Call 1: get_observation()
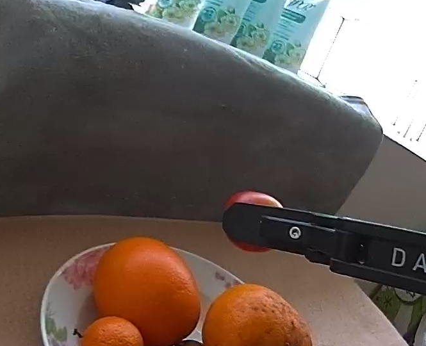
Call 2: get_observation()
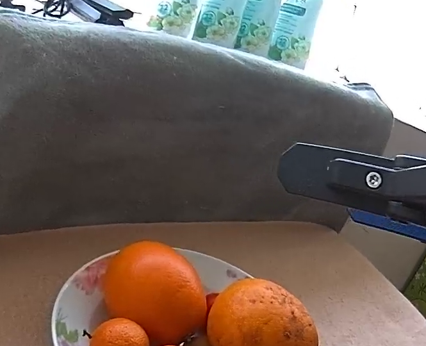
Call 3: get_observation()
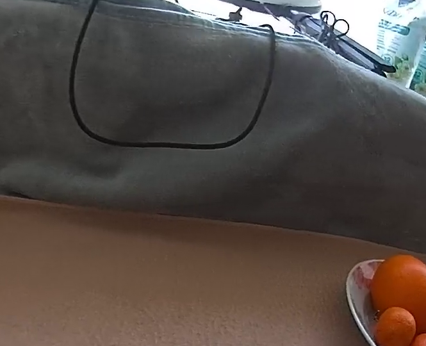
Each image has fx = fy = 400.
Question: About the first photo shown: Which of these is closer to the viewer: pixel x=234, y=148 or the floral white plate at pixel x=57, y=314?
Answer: The floral white plate at pixel x=57, y=314.

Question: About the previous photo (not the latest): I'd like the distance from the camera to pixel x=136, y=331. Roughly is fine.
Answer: 21 cm.

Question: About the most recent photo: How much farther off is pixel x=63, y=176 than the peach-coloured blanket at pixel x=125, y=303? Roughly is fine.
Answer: 7 cm.

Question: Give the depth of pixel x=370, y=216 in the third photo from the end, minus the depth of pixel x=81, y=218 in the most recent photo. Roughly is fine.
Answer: 29 cm.

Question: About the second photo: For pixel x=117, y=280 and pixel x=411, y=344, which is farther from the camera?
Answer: Pixel x=411, y=344.

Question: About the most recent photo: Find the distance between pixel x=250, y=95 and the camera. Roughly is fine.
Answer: 33 cm.

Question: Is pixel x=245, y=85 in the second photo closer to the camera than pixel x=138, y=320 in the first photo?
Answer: No.

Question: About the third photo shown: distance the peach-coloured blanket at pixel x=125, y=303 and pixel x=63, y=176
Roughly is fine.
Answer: 14 cm.

